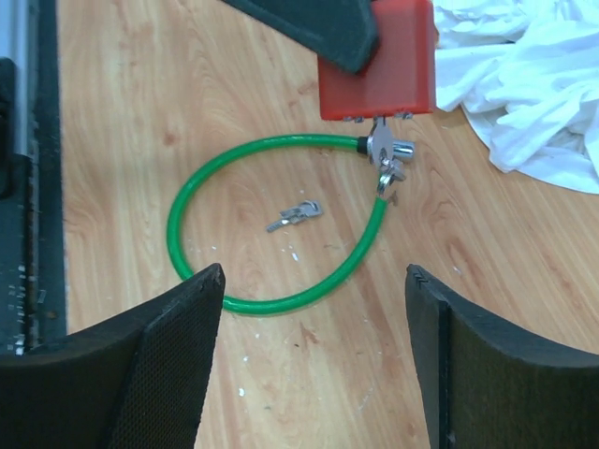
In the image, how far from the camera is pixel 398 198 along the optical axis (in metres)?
0.400

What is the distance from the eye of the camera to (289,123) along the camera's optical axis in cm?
45.1

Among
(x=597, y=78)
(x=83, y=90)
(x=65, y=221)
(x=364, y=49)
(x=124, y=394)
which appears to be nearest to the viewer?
(x=124, y=394)

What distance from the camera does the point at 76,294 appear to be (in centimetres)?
38.7

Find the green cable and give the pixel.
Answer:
(212, 166)

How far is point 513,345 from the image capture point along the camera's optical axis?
7.2 centimetres

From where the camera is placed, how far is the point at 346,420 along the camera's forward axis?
0.321 m

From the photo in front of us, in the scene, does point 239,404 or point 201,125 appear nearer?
point 239,404

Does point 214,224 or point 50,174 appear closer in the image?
point 214,224

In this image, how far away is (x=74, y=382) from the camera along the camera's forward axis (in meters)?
0.064

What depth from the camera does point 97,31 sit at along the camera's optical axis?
539 mm

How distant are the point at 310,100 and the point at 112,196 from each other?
0.236m

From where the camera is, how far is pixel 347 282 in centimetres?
36.9

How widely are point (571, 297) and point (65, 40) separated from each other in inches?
25.64

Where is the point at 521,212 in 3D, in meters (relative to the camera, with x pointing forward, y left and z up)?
(0.383, -0.221, 0.012)

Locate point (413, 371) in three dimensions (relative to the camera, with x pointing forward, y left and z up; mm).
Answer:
(332, -96, -124)

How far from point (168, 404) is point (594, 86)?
1.384 ft

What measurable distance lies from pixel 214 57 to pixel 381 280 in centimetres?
34.2
